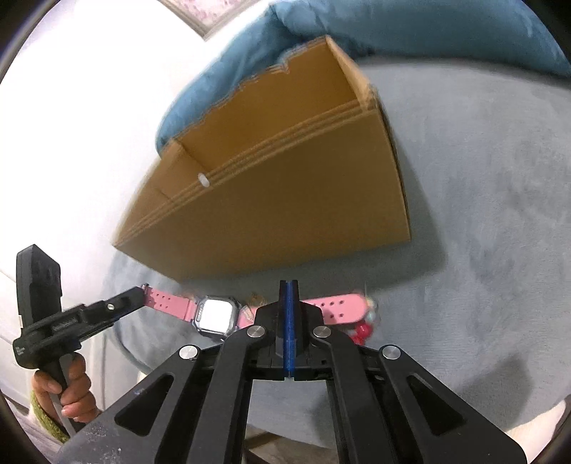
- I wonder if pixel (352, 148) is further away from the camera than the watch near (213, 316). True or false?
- False
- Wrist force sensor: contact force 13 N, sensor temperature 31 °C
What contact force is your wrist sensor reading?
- 13 N
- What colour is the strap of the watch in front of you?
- Pink
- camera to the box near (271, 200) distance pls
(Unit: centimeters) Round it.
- 13 cm
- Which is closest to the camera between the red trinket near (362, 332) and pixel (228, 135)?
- The red trinket near (362, 332)
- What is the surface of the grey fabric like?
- Soft and slightly wrinkled
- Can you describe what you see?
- An open cardboard box stands on a grey fabric surface, with a watch and some small trinkets lying in front of it and black gripper parts in the foreground.
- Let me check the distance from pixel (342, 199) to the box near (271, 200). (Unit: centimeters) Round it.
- 4 cm
